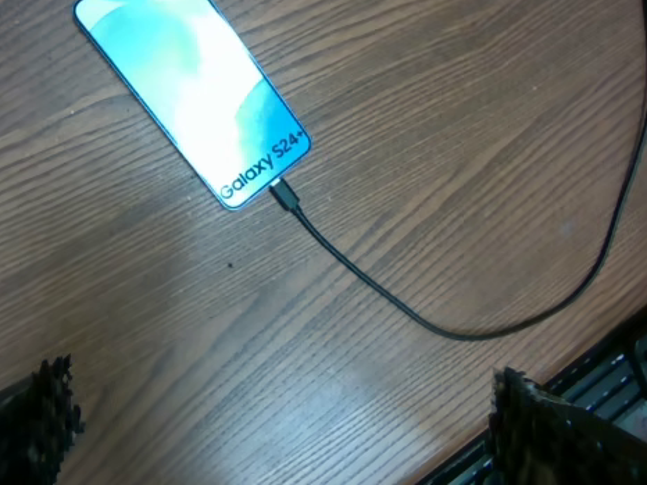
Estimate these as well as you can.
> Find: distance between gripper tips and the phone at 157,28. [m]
0.259 m
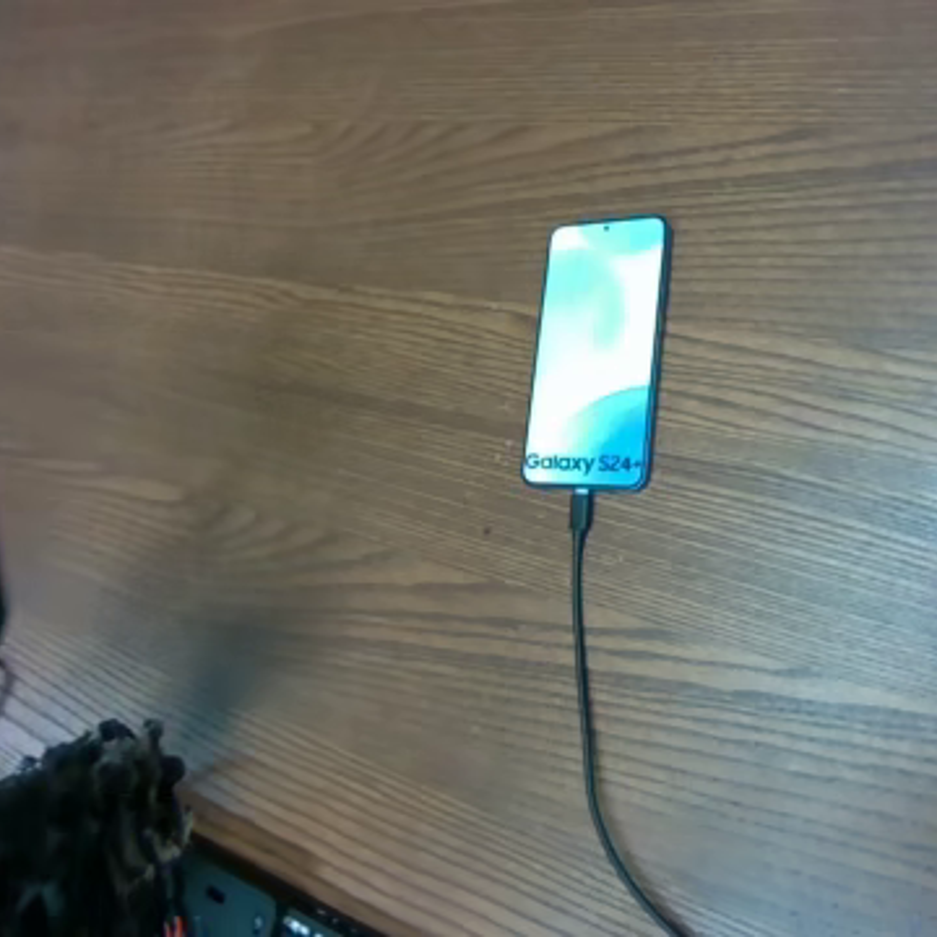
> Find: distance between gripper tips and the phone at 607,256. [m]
0.424 m
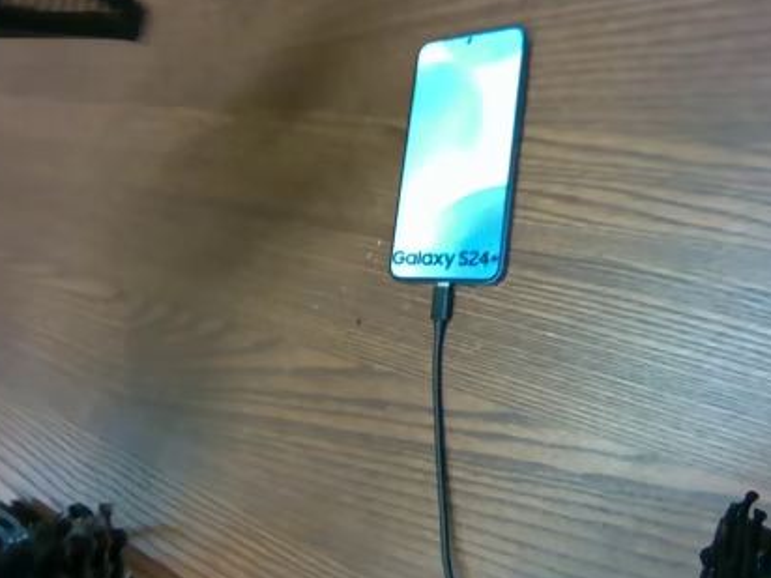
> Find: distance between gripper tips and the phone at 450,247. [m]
0.281 m
